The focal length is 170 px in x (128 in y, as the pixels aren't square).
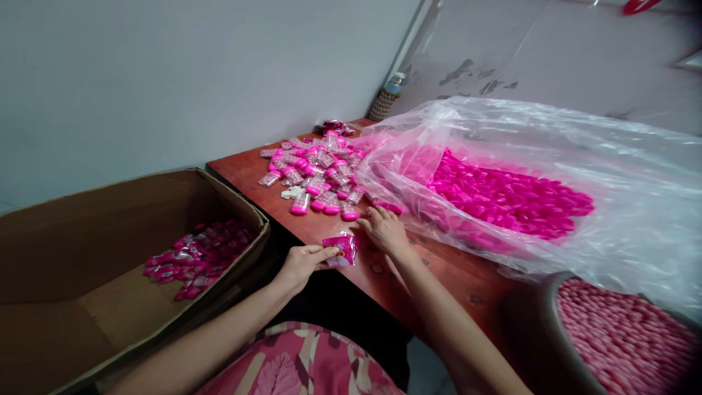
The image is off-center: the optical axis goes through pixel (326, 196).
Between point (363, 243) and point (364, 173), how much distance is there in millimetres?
229

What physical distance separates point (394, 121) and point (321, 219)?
378 mm

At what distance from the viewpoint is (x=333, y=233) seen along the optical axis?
391mm

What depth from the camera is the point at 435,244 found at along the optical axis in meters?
0.417

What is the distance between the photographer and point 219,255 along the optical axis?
0.673m

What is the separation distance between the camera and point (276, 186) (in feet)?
1.522

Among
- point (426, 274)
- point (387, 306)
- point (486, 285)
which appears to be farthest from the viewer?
point (486, 285)

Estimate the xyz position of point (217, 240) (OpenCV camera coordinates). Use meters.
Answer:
(-0.428, 0.232, 0.671)

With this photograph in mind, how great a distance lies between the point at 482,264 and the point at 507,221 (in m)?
0.147

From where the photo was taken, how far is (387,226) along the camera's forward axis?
0.341m

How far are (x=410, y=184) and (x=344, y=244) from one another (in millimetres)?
230

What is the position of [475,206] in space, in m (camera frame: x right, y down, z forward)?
(0.361, 0.032, 0.414)

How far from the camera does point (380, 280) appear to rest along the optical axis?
0.334 meters

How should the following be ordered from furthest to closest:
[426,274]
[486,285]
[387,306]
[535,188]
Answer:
[535,188] → [486,285] → [387,306] → [426,274]

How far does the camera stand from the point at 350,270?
345 millimetres

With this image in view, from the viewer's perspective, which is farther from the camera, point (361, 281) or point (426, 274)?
point (361, 281)

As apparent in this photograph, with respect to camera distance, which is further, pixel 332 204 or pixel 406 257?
pixel 332 204

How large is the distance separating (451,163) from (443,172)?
0.094m

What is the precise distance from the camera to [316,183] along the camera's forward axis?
453mm

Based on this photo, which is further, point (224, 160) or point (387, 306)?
point (224, 160)

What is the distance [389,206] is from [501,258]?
0.273 meters

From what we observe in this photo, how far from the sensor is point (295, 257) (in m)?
0.282

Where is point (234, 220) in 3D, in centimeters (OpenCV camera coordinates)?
(-39.1, 13.7, 72.7)
